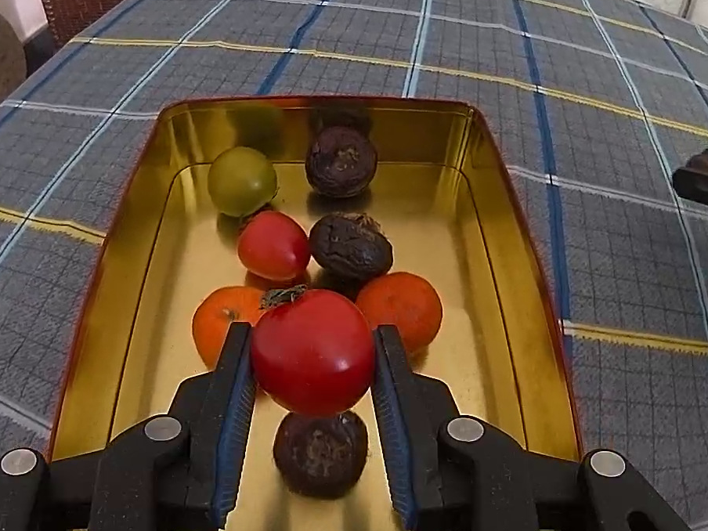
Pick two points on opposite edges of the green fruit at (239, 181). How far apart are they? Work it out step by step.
True span ≈ 3.7 cm
Edge pixels: (211, 199), (271, 162)
Span in pixels = √((271 - 211)² + (199 - 162)²) = 70 px
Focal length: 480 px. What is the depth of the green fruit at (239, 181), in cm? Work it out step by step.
Distance = focal length · true span / span in pixels = 480 · 3.7 / 70 = 25.4 cm
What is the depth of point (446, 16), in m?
0.45
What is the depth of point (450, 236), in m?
0.25
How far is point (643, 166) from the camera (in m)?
0.29
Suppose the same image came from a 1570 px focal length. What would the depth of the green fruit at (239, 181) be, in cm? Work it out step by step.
Distance = focal length · true span / span in pixels = 1570 · 3.7 / 70 = 83.0 cm
